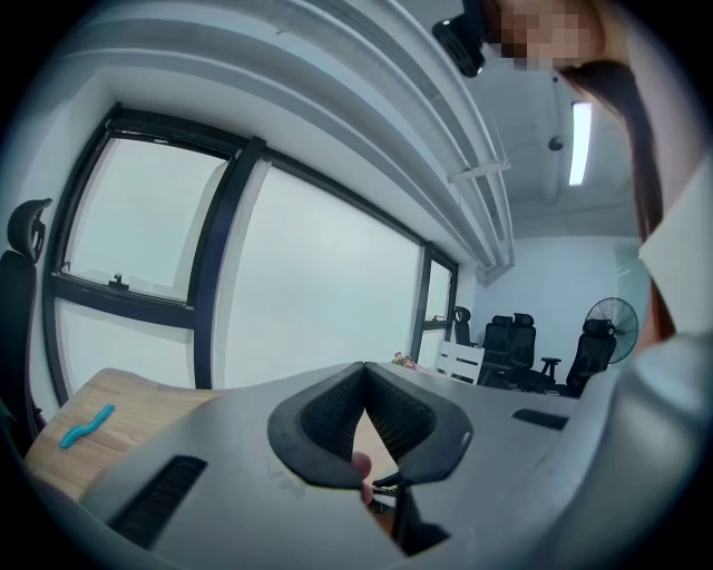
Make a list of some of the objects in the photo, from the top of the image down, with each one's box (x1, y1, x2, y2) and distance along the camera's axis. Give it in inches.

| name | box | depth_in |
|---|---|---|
| black office chair | [455, 306, 477, 347] | 53.4 |
| black office chair | [478, 315, 512, 387] | 73.0 |
| white chair | [436, 341, 485, 384] | 44.2 |

